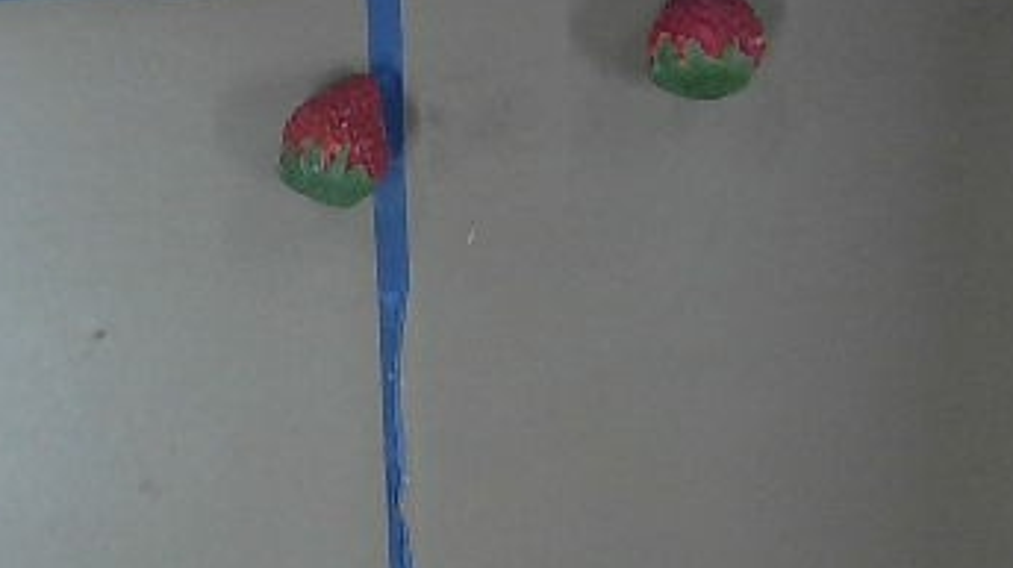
Side to side, the width of the strawberry at pixel (705, 39) is about 3 cm.
The distance from the camera to the strawberry at pixel (705, 39) is 37 cm.
